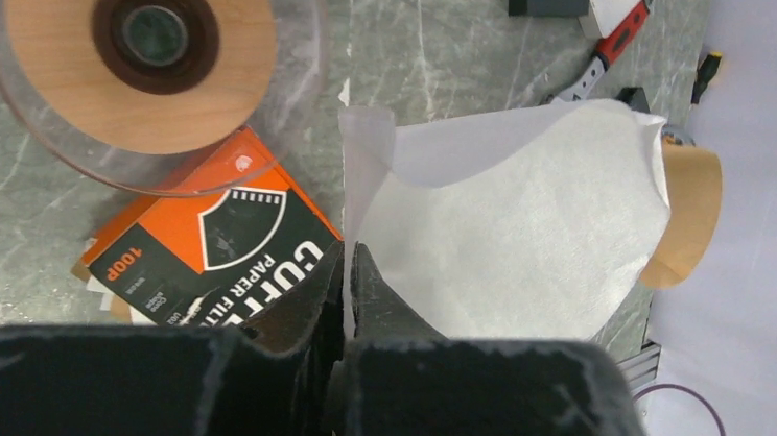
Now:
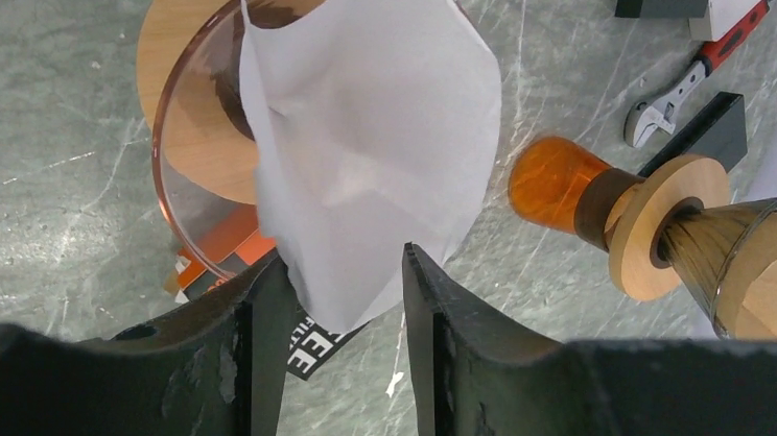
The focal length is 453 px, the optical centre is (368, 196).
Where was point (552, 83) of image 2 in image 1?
[459, 76]
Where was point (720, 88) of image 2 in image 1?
[622, 83]
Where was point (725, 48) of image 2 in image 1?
[617, 44]
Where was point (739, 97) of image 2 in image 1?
[640, 90]
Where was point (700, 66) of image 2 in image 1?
[597, 61]
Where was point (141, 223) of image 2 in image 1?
[50, 211]
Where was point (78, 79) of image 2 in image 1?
out of view
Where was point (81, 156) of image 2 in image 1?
out of view
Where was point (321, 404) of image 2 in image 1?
hidden
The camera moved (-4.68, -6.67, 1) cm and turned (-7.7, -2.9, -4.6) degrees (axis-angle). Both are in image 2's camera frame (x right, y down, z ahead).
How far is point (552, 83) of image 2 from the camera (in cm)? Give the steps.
Match in image 1: (459, 76)
Lens distortion: small
With the camera's turn undone = (459, 76) rotated by (7.7, 2.9, 4.6) degrees = (500, 15)
Disparity in y = 15 - 83 = -68 px
Pixels from centre = 15 - 196 = -181 px
Depth = (focal length × move down - pixels from centre × move ahead) / disparity = (453 × (-6.67) - (-181) × 1) / (-68) = (-3021.51 - (-181)) / (-68) = -2840.51 / (-68) = 41.8 cm
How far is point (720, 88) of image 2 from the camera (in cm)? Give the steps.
Match in image 1: (622, 83)
Lens distortion: small
With the camera's turn undone = (622, 83) rotated by (7.7, 2.9, 4.6) degrees = (676, 35)
Disparity in y = 35 - 88 = -53 px
Pixels from centre = 35 - 196 = -161 px
Depth = (focal length × move down - pixels from centre × move ahead) / disparity = (453 × (-6.67) - (-161) × 1) / (-53) = (-3021.51 - (-161)) / (-53) = -2860.51 / (-53) = 54.0 cm
